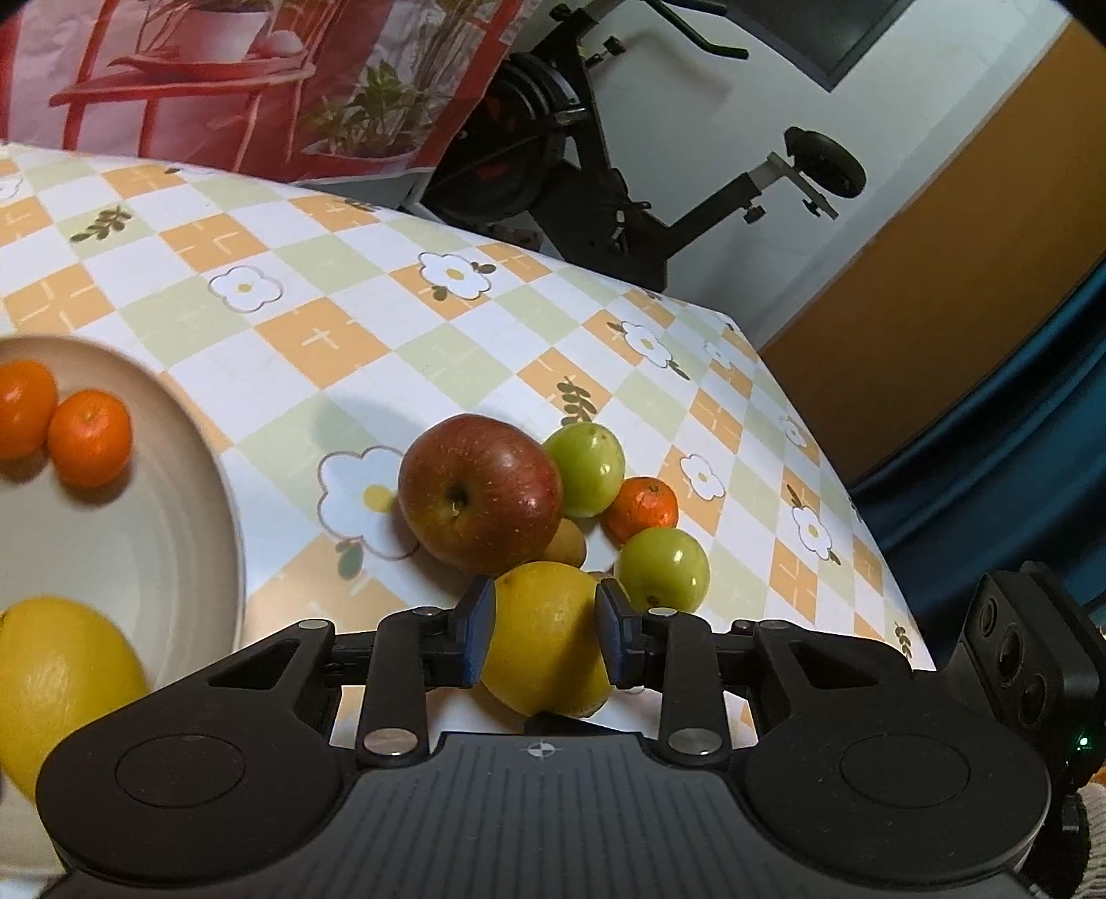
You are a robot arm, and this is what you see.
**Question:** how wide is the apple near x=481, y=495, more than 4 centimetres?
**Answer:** Yes

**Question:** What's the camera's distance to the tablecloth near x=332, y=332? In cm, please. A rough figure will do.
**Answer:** Relative to the camera, the tablecloth near x=332, y=332 sits at a depth of 25 centimetres.

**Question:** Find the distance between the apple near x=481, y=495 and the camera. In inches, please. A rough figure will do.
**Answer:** In camera coordinates, the apple near x=481, y=495 has a depth of 7 inches.

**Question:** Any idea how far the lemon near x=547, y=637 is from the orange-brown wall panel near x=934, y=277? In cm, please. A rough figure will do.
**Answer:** The distance from the lemon near x=547, y=637 to the orange-brown wall panel near x=934, y=277 is 88 centimetres.

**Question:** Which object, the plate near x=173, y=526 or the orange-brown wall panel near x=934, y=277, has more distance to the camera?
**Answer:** Of the pair the plate near x=173, y=526 and the orange-brown wall panel near x=934, y=277, the one farther out is the orange-brown wall panel.

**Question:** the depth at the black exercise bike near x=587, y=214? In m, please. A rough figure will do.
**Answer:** The distance between the lens and the black exercise bike near x=587, y=214 is 1.15 metres.

